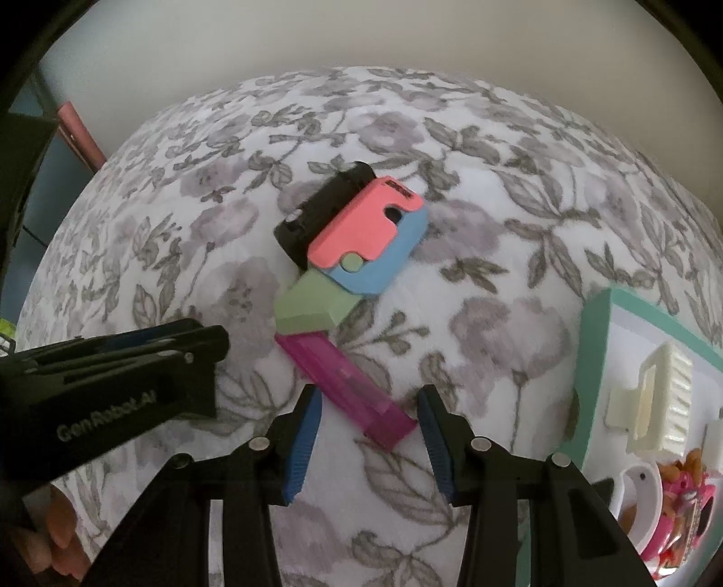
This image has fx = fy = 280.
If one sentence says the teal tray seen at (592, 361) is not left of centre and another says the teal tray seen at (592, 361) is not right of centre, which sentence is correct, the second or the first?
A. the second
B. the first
B

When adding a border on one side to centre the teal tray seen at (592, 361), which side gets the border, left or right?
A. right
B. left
A

